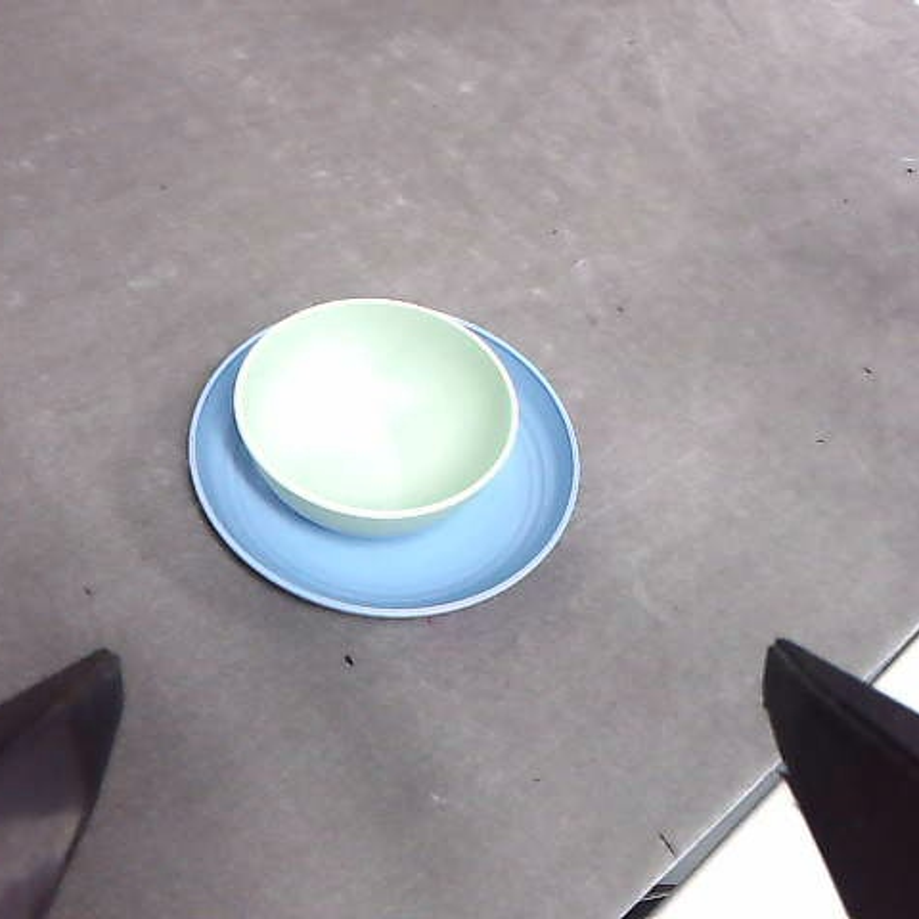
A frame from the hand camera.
Q: Please find the distance between the blue plate @ (439, 569) and the gripper's fingertips. Use centimetres. No need to be exact. Tell me briefly.
A: 31 cm, roughly.
Q: from the fingertips, is the green bowl @ (376, 410) under 17 cm away
Write 1 for yes and 0 for no.
A: 0
